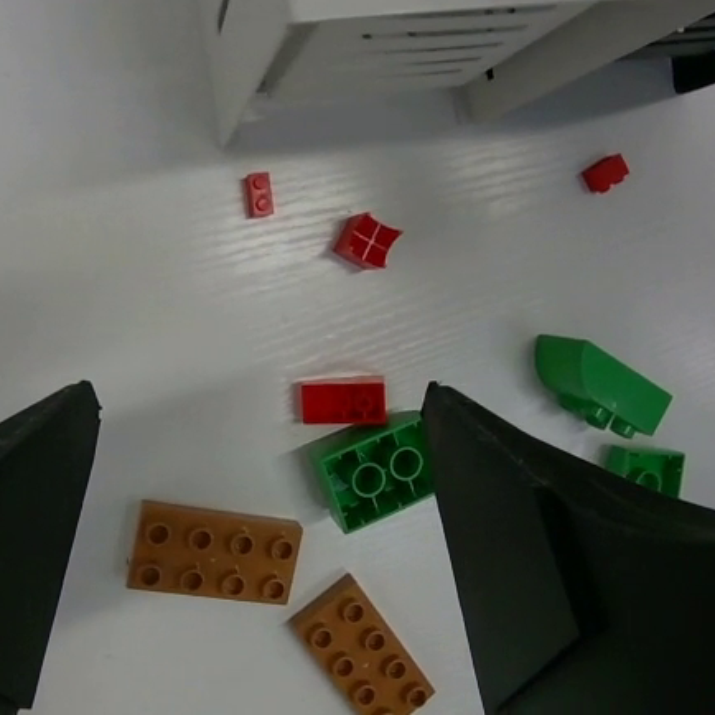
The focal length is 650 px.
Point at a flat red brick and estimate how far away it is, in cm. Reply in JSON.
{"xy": [343, 401], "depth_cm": 25.0}
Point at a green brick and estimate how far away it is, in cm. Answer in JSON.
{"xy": [371, 471], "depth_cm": 24.9}
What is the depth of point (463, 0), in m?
0.129
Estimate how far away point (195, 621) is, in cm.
25.4
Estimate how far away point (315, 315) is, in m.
0.258
